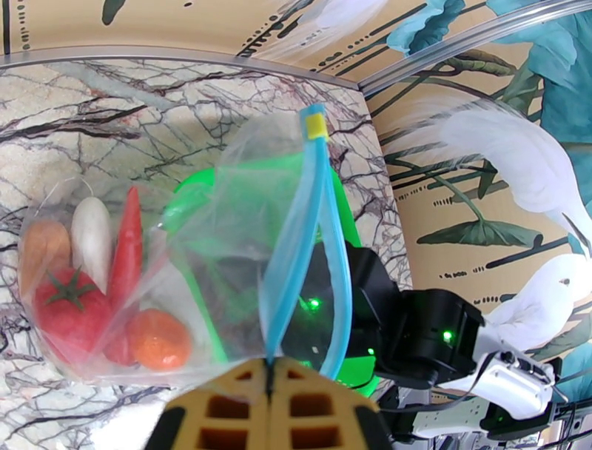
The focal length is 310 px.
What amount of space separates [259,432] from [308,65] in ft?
2.216

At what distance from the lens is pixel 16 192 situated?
25.0 centimetres

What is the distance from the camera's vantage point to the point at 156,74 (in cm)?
38.9

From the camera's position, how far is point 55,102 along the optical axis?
290mm

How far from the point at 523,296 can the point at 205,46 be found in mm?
890

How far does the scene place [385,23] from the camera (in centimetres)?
48.2

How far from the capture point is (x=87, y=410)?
0.250 metres

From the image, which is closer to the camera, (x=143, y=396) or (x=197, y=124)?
(x=143, y=396)

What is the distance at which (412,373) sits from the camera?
0.622 feet

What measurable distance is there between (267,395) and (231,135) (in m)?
0.431

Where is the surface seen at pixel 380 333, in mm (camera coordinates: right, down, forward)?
(75, 80, 202)

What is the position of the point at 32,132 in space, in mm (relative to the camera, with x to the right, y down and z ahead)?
(-292, -106, 268)

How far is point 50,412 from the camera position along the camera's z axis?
21.9cm

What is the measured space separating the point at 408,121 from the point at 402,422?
714mm

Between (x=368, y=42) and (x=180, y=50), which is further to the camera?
(x=368, y=42)

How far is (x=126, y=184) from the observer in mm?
343

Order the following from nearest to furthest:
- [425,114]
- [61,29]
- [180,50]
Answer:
[61,29] → [180,50] → [425,114]
